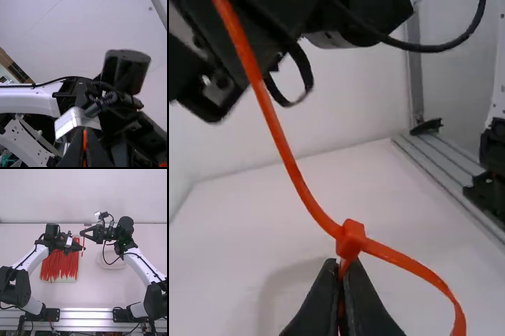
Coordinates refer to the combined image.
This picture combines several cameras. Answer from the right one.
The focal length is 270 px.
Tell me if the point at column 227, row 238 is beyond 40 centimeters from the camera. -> Yes
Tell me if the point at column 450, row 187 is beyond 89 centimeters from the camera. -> No
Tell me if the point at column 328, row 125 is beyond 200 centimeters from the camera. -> No
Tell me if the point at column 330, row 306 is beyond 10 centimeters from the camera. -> No
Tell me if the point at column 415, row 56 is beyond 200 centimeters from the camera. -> No
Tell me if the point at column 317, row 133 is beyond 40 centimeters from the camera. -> Yes
